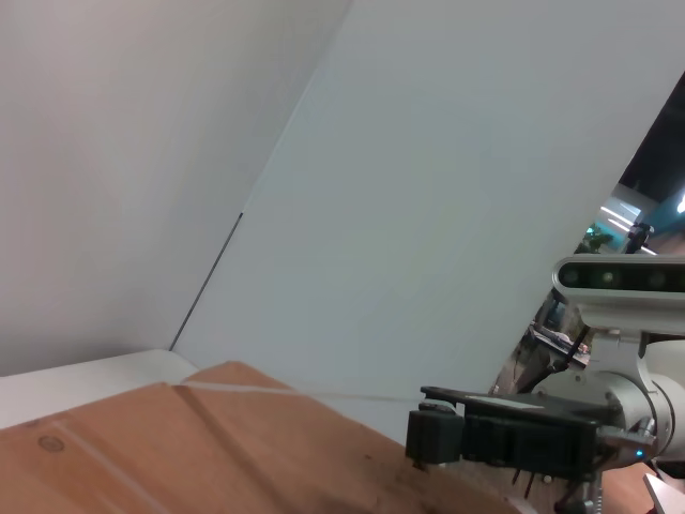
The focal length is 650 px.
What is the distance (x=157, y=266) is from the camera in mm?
823

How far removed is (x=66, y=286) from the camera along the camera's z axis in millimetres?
723

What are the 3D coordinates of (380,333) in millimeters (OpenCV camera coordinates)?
(57, 93, 816)

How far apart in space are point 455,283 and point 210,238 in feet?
1.080

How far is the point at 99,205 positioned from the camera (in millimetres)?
697

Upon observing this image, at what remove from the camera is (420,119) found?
80.2 centimetres

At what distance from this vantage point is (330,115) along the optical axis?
849 mm

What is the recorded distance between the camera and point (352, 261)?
83.4 centimetres

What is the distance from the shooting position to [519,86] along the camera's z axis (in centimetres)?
75.5

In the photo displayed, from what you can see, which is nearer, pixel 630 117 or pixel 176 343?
pixel 630 117

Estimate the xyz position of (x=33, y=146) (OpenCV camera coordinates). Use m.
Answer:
(-0.276, -0.104, 0.603)

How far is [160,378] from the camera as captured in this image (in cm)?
82.3

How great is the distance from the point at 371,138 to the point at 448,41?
0.146 meters

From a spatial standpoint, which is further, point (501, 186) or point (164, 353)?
point (164, 353)

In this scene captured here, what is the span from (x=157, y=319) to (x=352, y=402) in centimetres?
28.4

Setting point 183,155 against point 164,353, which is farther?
point 164,353

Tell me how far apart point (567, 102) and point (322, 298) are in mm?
375

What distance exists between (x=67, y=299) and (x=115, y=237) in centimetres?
8.6

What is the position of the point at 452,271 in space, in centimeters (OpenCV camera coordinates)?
(14.0, 1.4, 78.3)

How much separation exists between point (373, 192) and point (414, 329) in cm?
18.0

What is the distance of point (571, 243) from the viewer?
732mm
